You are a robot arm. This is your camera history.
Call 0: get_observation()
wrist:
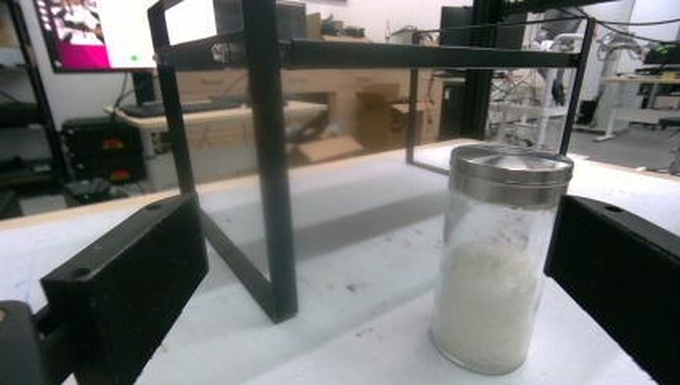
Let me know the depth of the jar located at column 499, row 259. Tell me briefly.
Around 5.7 inches.
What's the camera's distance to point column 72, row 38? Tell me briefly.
That's 48.1 inches.
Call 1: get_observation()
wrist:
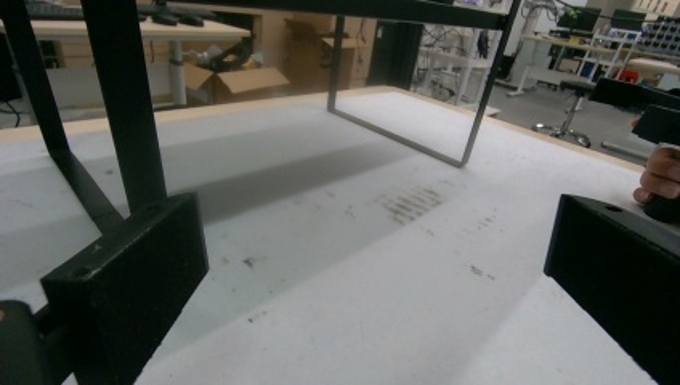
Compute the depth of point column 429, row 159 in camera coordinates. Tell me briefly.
It's about 15.2 inches away.
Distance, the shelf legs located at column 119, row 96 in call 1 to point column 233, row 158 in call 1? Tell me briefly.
That's roughly 8.1 inches.
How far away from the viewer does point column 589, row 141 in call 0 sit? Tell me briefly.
Looks like 150.2 inches.
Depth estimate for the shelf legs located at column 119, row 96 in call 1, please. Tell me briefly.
I'd say 4.6 inches.
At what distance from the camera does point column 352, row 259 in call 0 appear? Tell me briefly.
That's 10.3 inches.
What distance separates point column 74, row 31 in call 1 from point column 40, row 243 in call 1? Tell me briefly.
Estimated: 42.9 inches.
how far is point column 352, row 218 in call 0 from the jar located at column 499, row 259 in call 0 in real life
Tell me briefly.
Best guess: 7.6 inches.
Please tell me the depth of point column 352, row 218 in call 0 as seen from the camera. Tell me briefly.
The camera is 13.0 inches from point column 352, row 218 in call 0.
